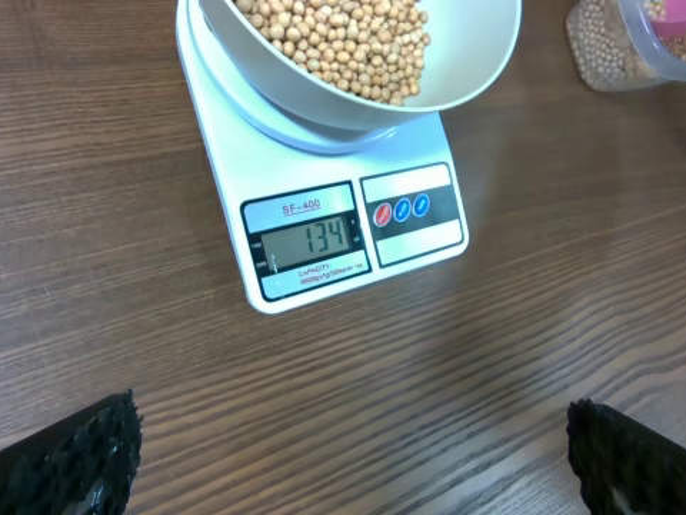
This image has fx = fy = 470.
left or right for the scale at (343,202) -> left
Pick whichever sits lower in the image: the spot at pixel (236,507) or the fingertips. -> the spot at pixel (236,507)
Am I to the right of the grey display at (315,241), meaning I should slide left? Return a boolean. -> true
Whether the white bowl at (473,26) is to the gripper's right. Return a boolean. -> true
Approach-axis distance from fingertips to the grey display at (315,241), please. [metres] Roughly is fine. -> 0.17 m
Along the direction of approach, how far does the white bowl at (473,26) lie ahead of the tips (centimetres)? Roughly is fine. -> 22 cm
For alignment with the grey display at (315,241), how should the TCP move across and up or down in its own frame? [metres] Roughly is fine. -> left by 0.03 m, then down by 0.03 m
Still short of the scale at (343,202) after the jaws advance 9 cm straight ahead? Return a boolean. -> true
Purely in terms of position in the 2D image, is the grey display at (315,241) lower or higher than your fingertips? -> higher
